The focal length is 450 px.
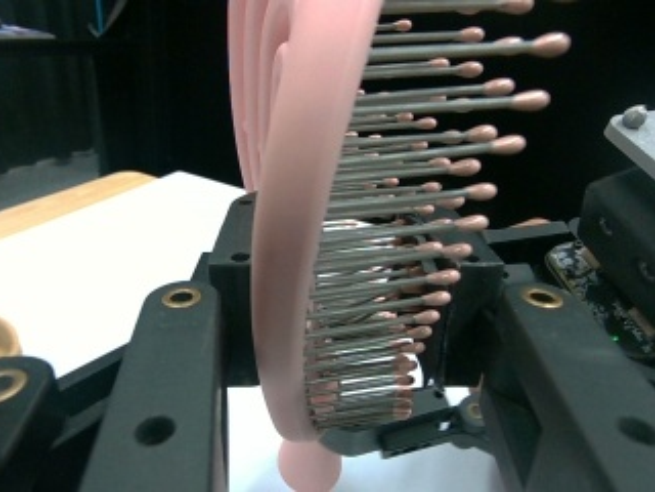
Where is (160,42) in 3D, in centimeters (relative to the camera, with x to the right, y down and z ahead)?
(-48.5, -59.2, 126.5)

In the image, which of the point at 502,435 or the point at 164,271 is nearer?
the point at 502,435

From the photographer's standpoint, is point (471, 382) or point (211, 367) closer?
point (211, 367)

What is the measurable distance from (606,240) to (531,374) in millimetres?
116

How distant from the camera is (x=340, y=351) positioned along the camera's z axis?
0.088 m

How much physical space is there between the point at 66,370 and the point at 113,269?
12.3 cm

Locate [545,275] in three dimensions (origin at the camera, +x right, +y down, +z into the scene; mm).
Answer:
(87, 12, 182)

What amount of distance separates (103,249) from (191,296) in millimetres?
381

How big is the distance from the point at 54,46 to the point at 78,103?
120.7 cm

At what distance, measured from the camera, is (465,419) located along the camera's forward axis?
0.146 m

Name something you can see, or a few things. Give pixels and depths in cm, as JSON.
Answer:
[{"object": "metal bristles", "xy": [406, 255], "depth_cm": 8.4}]

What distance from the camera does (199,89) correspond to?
1.275 meters

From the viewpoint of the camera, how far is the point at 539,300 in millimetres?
79

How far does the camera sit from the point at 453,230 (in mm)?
89

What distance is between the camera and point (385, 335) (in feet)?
0.292

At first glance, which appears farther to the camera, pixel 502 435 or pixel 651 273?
pixel 651 273

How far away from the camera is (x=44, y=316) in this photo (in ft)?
1.031

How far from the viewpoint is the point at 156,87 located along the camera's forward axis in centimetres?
130.9
